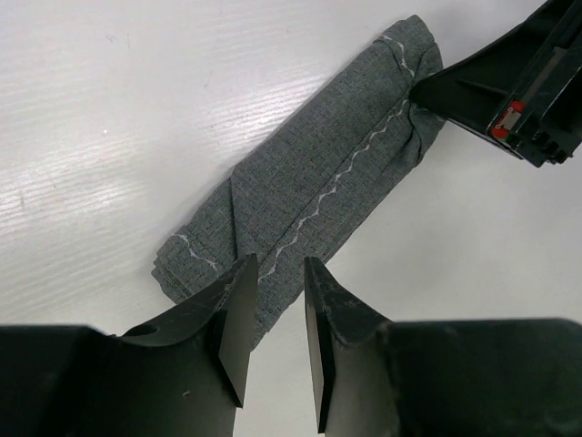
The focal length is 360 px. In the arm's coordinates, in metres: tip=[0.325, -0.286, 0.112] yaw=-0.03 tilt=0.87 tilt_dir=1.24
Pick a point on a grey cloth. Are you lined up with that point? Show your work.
Grey cloth: at (292, 202)
Going straight down, the gripper lands at: (240, 239)
Gap right in the image ≈ 0.036 m
Gap up in the image ≈ 0.023 m
Image right, in the arm's axes = (cos(yaw), sin(yaw)) = (cos(-0.03), sin(-0.03)) = (1.000, -0.030)
Image up, in the arm's axes = (-sin(yaw), cos(yaw)) = (0.030, 1.000)
Move = gap right × image right + gap up × image up = 0.036 × (1.000, -0.030) + 0.023 × (0.030, 1.000) = (0.037, 0.022) m
Goal = tip + move = (0.325, -0.286) + (0.037, 0.022) = (0.362, -0.264) m
Distance to move = √(0.037² + 0.022²) = 0.043 m
Lined up (within 0.02 m)? 0.043 ≥ 0.02, so no
